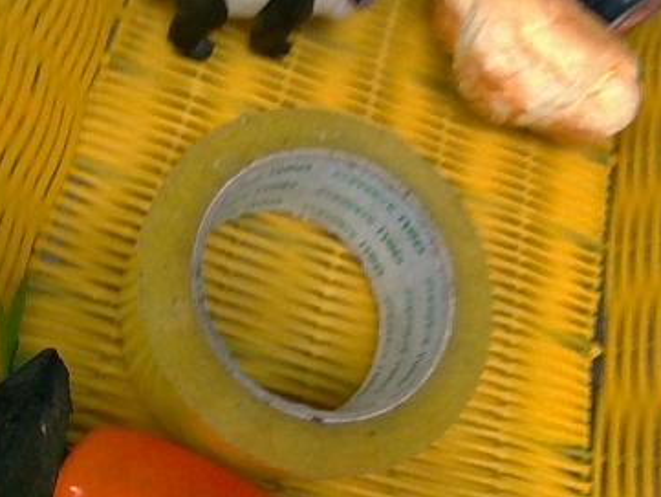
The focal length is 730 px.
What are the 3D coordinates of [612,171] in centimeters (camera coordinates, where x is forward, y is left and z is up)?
(33.2, -12.6, 3.4)

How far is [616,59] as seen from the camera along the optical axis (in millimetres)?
289

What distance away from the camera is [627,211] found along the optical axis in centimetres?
31.6

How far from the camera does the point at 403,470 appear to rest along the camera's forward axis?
0.26 meters

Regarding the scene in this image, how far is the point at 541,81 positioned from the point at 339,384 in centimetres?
13.5

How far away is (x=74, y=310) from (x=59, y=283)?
11 mm

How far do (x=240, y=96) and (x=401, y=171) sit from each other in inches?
3.21

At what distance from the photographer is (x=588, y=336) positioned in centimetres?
30.1

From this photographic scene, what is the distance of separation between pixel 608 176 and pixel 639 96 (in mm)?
41

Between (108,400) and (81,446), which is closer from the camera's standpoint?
(81,446)

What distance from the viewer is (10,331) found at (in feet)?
0.73

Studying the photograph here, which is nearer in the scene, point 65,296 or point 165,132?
point 65,296

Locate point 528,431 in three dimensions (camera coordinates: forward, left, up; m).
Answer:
(0.280, -0.074, -0.069)

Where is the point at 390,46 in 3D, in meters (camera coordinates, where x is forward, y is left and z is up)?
(0.314, -0.026, 0.086)

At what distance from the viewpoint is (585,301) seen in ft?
1.00

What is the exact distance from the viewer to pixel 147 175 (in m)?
0.26

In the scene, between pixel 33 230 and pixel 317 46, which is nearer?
pixel 33 230

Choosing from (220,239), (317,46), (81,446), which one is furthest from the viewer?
(317,46)

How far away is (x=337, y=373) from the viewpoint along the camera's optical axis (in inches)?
10.30

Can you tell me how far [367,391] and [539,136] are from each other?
146 millimetres

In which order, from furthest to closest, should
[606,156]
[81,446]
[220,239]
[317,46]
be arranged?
[606,156], [317,46], [220,239], [81,446]

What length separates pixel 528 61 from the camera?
0.897ft

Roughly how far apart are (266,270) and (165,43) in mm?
98
